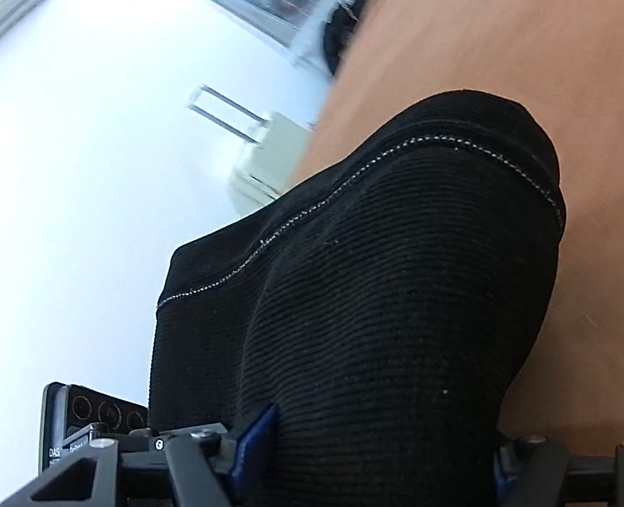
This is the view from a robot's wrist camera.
The estimated depth of the spot at pixel (17, 396) from the camera is 4 ft.
The camera sees the spot at pixel (119, 115) at a depth of 6 ft.
As for the spot at pixel (2, 191) and the spot at pixel (341, 4), the farther away is the spot at pixel (341, 4).
Along the camera's viewing axis, the spot at pixel (91, 198) is 6 ft out.
The camera sees the spot at pixel (176, 130) at a depth of 7 ft.
Measured in 3D, the distance from the spot at pixel (617, 217) to the spot at pixel (17, 396) is 6 ft.
